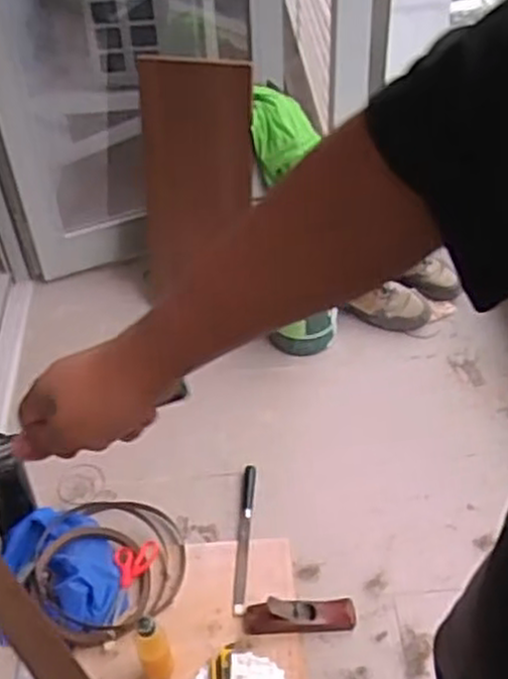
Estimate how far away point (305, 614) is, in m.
1.382
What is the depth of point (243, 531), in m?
1.520
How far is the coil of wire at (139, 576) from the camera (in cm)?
149.1
